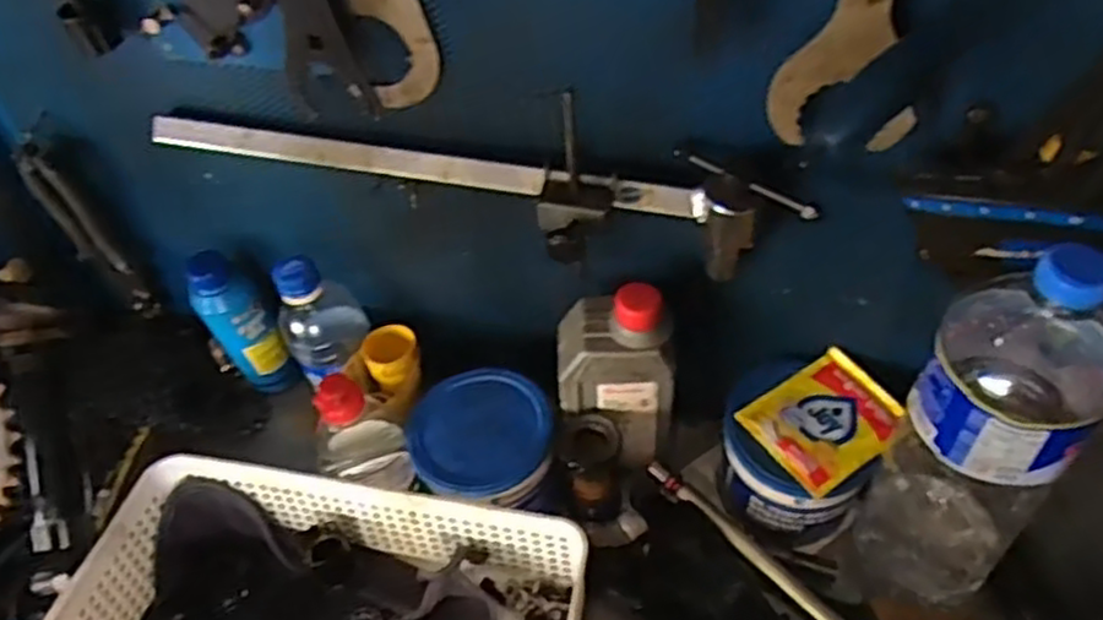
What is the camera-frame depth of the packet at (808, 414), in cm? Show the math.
Opposite edges: (785, 379), (867, 463)
Physical span across the line of sight ≈ 8.1 cm
Span in pixels = √((867 - 785)² + (463 - 379)²) = 117 px
Focal length ≈ 850 px
Depth = focal length · physical span / span in pixels = 850 · 8.1 / 117 = 58.8 cm
